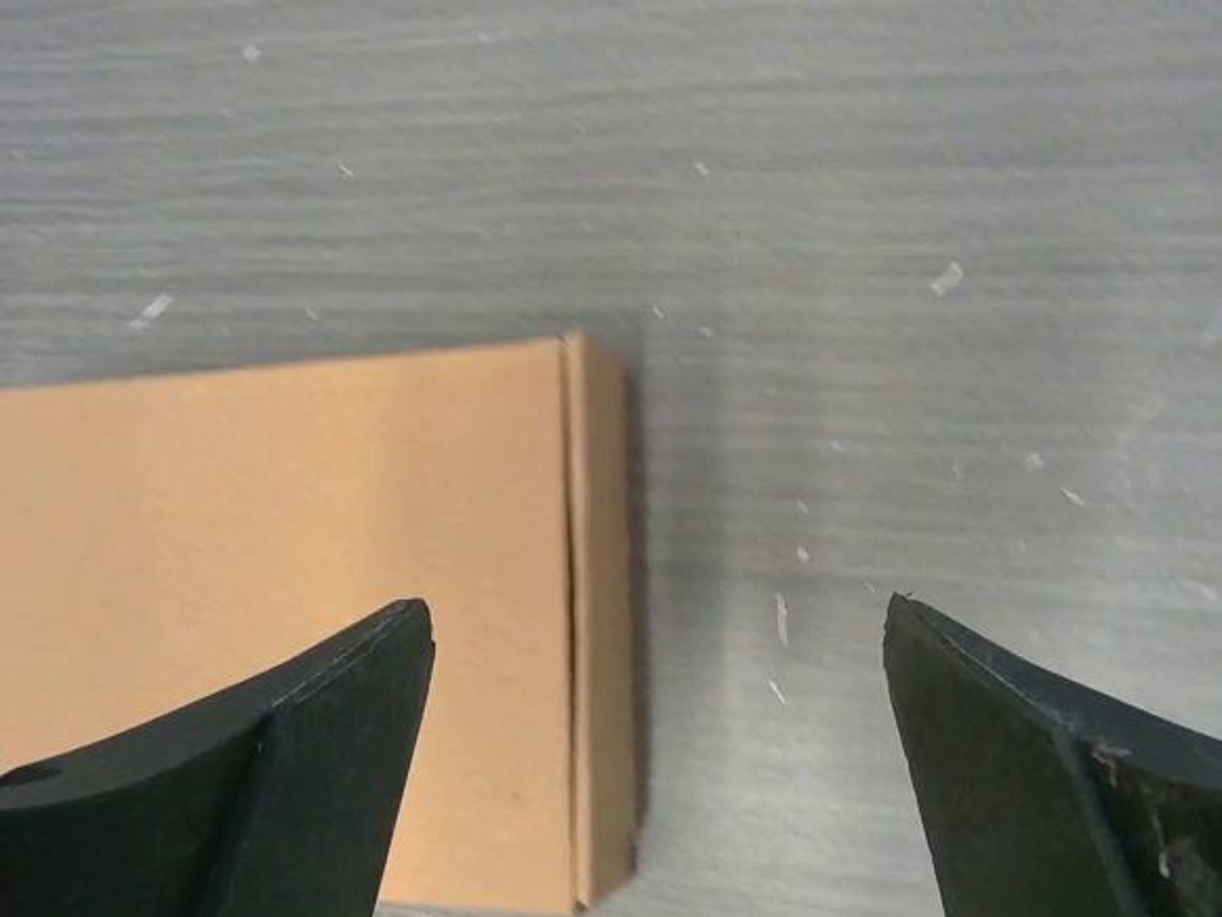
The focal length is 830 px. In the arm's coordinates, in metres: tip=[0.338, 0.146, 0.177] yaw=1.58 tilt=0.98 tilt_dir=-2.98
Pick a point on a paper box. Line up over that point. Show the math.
Paper box: pixel (202, 524)
Where the gripper would land: (751, 601)
Gap right in the image ≈ -0.184 m
Gap up in the image ≈ 0.027 m
Image right, in the arm's axes = (cos(yaw), sin(yaw)) = (cos(1.58), sin(1.58)) = (-0.009, 1.000)
Image up, in the arm's axes = (-sin(yaw), cos(yaw)) = (-1.000, -0.009)
Move = gap right × image right + gap up × image up = -0.184 × (-0.009, 1.000) + 0.027 × (-1.000, -0.009) = (-0.025, -0.184) m
New position = tip + move = (0.338, 0.146) + (-0.025, -0.184) = (0.313, -0.038) m
Distance to move = √((-0.025)² + (-0.184)²) = 0.186 m
Already lined up (within 0.02 m)? 0.186 ≥ 0.02, so no
